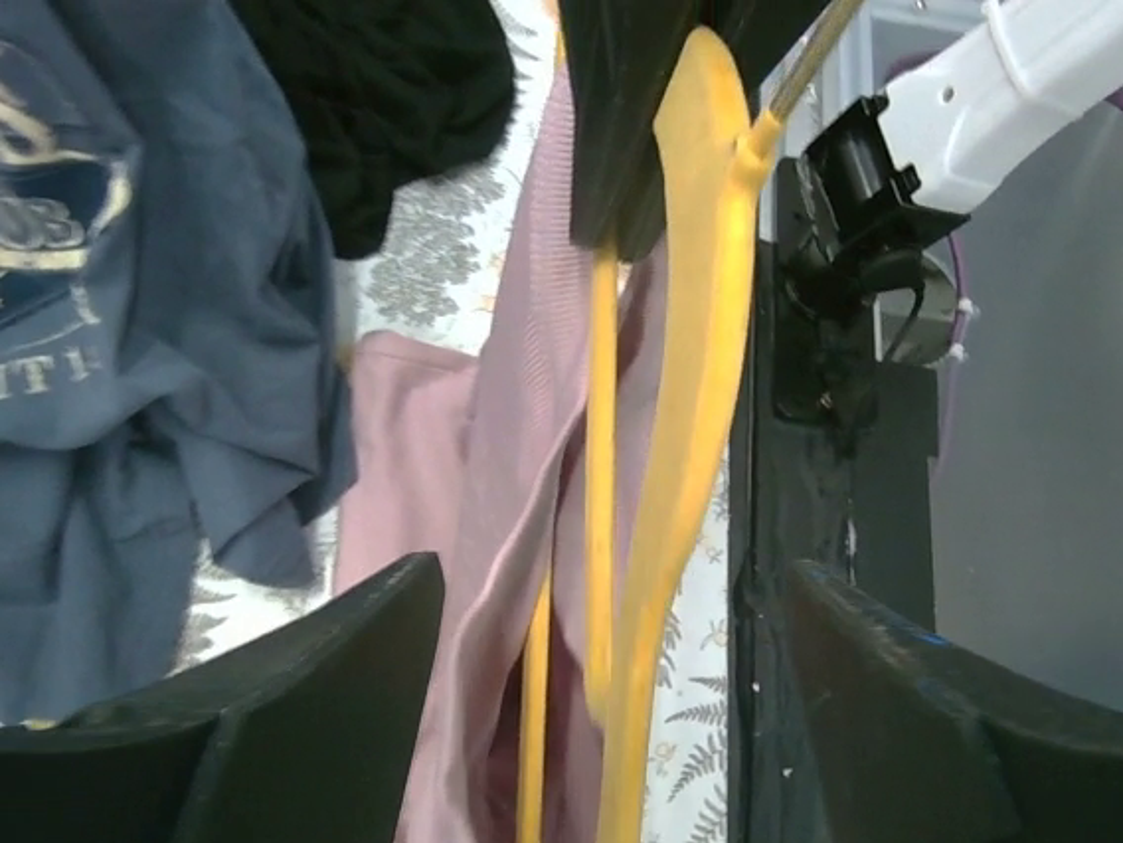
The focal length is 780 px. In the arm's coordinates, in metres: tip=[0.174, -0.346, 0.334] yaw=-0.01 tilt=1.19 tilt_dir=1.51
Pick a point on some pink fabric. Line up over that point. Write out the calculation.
Pink fabric: at (445, 416)
Where the gripper would land: (610, 575)
Error right in the image: about -0.062 m
Error up in the image: about 0.151 m
Image right, in the arm's axes = (cos(yaw), sin(yaw)) = (cos(-0.01), sin(-0.01)) = (1.000, -0.010)
Image up, in the arm's axes = (-sin(yaw), cos(yaw)) = (0.010, 1.000)
Move = error right * image right + error up * image up = -0.062 * (1.000, -0.010) + 0.151 * (0.010, 1.000) = (-0.060, 0.152) m
Target = tip + move = (0.174, -0.346) + (-0.060, 0.152) = (0.114, -0.194) m
Distance to move = sqrt((-0.060)^2 + 0.152^2) = 0.163 m
Lined up already (within 0.02 m)? 0.163 >= 0.02, so no
